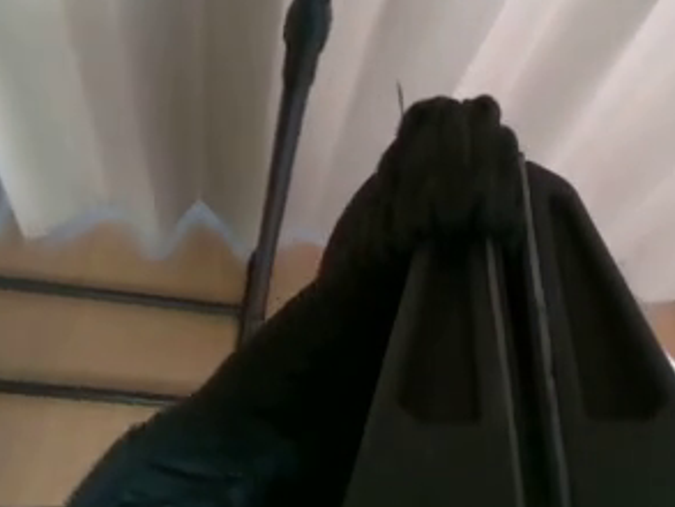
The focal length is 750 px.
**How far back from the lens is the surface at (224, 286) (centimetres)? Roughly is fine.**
134

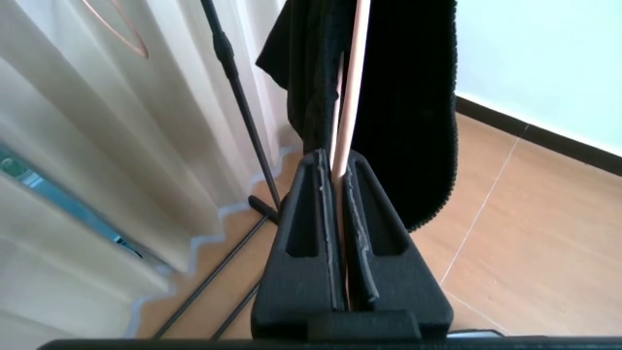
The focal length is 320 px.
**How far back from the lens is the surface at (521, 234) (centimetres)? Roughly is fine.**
118

